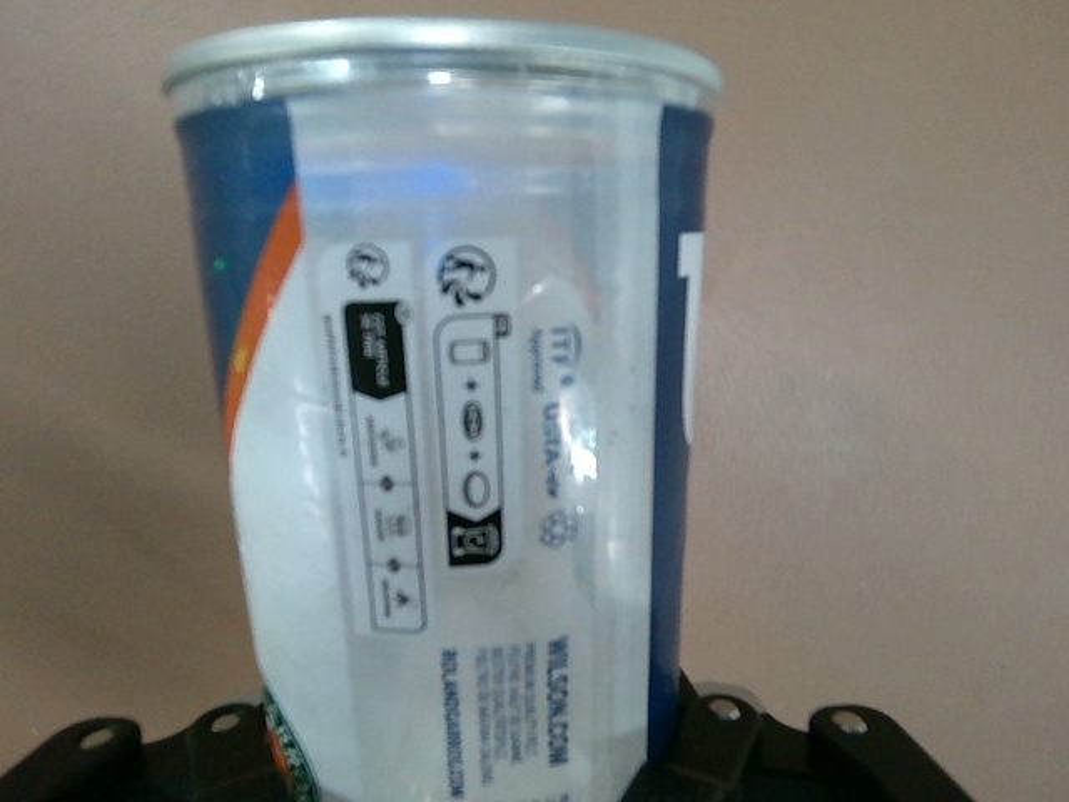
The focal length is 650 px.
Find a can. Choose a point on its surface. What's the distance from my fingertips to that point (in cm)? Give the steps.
Where the fingertips would meet: at (496, 639), depth ~ 16.4 cm
Can: at (451, 209), depth ~ 7.6 cm
Forward = object depth - fingertip depth = 7.6 - 16.4 = -8.8 cm
Right of the fingertips ~ 0.1 cm
Down from the fingertips ~ -8.2 cm
Distance = sqrt(forward**2 + right**2 + down**2) = sqrt((-8.8)**2 + 0.1**2 + (-8.2)**2) = 12.0 cm
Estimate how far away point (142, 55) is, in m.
0.27
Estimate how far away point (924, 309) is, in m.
0.26
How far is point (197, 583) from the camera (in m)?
0.30
